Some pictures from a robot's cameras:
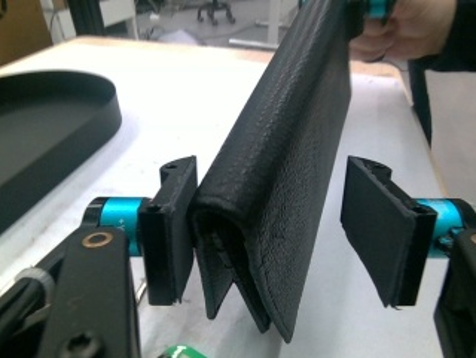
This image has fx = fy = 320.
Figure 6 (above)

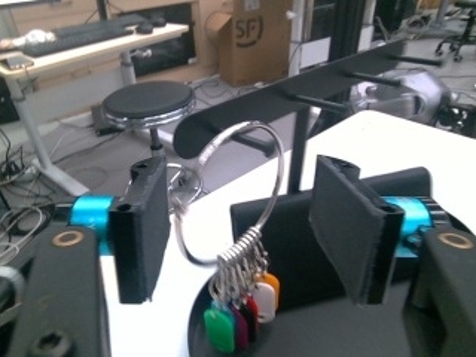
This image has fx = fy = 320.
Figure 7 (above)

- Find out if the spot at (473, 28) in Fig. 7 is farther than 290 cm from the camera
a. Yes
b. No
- a. Yes
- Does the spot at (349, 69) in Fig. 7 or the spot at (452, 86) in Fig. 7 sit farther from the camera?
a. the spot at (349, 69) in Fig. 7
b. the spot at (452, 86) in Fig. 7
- b. the spot at (452, 86) in Fig. 7
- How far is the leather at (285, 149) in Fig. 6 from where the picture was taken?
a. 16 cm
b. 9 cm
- b. 9 cm
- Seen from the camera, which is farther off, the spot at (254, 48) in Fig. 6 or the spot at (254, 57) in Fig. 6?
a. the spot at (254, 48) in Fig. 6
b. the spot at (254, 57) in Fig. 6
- a. the spot at (254, 48) in Fig. 6
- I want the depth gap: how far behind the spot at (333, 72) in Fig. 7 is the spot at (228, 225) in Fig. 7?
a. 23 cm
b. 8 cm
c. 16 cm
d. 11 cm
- c. 16 cm
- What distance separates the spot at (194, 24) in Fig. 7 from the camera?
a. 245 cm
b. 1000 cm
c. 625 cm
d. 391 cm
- a. 245 cm
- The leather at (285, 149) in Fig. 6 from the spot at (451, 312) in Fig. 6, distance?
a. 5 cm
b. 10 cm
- a. 5 cm
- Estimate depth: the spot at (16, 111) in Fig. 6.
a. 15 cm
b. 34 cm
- b. 34 cm
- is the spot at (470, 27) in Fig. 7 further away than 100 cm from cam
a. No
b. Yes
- b. Yes
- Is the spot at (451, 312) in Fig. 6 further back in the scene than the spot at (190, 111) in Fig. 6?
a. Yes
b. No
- b. No
